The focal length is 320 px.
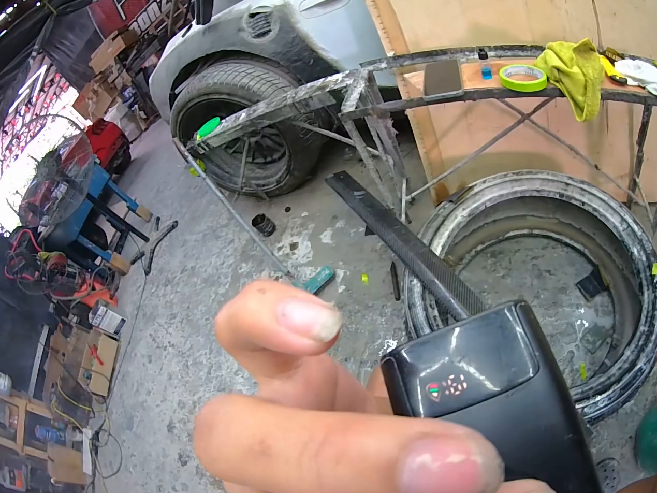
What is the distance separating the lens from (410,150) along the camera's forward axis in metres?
1.268

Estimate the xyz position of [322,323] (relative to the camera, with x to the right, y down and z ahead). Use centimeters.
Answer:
(-0.1, 1.5, 6.3)

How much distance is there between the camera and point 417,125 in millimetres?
863

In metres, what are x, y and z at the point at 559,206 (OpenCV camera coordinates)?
(0.692, -0.144, 0.779)

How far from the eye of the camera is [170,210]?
6.429 feet

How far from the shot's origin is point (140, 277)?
1695 millimetres

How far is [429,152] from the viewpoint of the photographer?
2.985 feet

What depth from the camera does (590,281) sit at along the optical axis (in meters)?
0.674

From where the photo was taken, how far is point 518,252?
2.786 feet

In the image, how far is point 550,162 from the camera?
77.6 cm

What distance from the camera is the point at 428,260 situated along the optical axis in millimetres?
698

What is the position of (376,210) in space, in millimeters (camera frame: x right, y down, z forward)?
(125, -96, 825)
